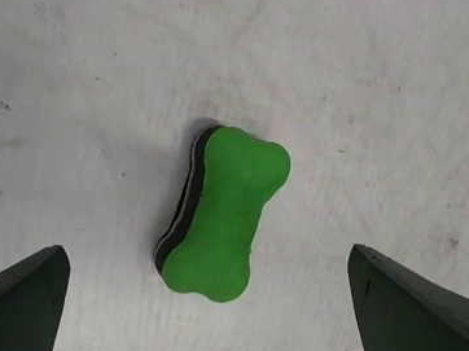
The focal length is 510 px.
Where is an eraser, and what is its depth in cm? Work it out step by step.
Position in the image: (229, 210)
Edge pixels: (190, 293), (249, 134)
Size in the image = √((249 - 190)² + (293 - 134)²) = 170 px
Physical size ≈ 7.0 cm
Distance from the camera = focal length × physical size / size in the image = 510 × 7.0 / 170 = 21.0 cm
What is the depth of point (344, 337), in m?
0.27
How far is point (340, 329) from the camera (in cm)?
26.6
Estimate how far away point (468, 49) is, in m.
0.25
